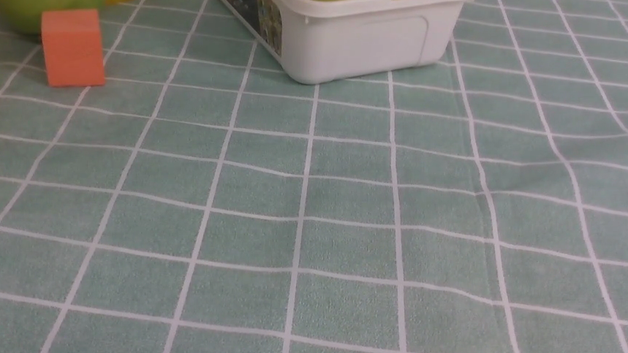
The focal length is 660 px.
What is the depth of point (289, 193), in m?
0.35
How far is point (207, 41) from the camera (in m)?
0.48
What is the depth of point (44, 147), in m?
0.37
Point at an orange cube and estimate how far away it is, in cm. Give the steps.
Pixel: (71, 32)
Edge pixels: (43, 51), (101, 45)
Size in pixels = √((101 − 43)² + (51 − 45)²) = 58 px
True size ≈ 3.5 cm
Distance = focal length × true size / size in pixels = 660 × 3.5 / 58 = 39.8 cm
